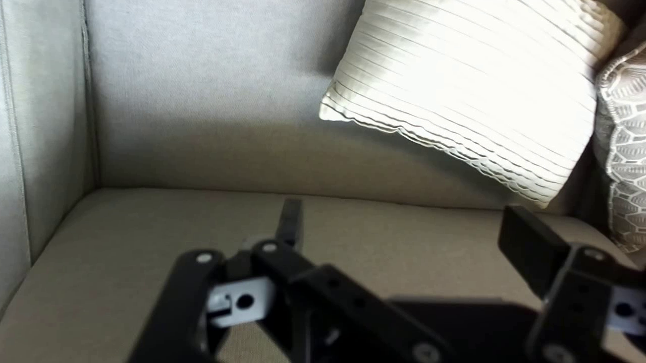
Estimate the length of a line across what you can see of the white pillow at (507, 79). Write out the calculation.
Physical size: about 32.1 cm
Opposite edges: (358, 20), (594, 113)
Size in the image = sqrt((594 - 358)^2 + (113 - 20)^2) = 254 px
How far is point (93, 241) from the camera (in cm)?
40.6
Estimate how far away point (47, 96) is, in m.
0.38
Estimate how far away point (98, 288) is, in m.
0.35
